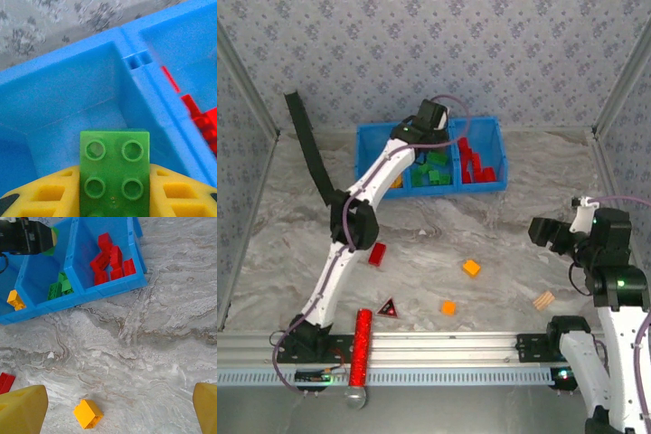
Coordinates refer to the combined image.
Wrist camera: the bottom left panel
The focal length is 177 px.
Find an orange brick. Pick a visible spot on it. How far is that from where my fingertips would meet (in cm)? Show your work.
Where the fingertips would meet: at (120, 392), depth ≈ 9.3 cm
Orange brick: at (87, 414), depth ≈ 31.0 cm
Forward = object depth - fingertip depth = 31.0 - 9.3 = 21.7 cm
Right of the fingertips ≈ -5.6 cm
Down from the fingertips ≈ 12.1 cm
Distance = sqrt(forward^2 + right^2 + down^2) = sqrt(21.7^2 + (-5.6)^2 + 12.1^2) = 25.5 cm
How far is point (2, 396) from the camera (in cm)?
7.6
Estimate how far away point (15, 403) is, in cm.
7.0
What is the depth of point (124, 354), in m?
0.365
